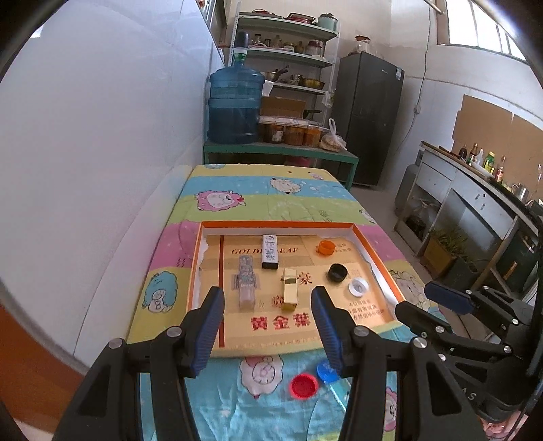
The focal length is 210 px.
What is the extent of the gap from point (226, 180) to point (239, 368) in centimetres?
50.8

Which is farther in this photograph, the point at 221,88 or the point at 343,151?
the point at 343,151

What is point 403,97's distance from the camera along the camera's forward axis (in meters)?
1.544

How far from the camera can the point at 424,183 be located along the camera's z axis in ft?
3.719

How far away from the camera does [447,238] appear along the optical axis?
100.5 centimetres

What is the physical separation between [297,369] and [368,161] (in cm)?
224.3

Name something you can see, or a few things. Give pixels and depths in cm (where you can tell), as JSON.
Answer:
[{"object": "orange cap", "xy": [325, 246], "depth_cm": 36.5}, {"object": "black cap", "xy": [337, 272], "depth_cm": 31.2}, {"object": "white-and-black stick box", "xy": [269, 252], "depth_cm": 33.3}, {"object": "water jug", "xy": [236, 105]}, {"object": "blue cap", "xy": [326, 371], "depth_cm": 18.8}, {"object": "red cap", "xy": [304, 385], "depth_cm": 18.4}]

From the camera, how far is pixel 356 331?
75 mm

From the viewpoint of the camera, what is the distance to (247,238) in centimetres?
37.9

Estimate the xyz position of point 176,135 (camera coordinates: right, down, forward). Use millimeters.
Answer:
(-231, -253, 439)

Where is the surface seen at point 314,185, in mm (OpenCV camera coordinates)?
(142, -160, 625)

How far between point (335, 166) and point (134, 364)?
2278 mm

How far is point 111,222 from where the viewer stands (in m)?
0.198

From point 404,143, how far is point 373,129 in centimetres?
41.8

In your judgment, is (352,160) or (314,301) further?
(352,160)

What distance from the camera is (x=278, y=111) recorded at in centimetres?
96.7

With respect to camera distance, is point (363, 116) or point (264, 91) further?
point (363, 116)

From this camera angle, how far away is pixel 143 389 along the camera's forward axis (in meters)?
0.152
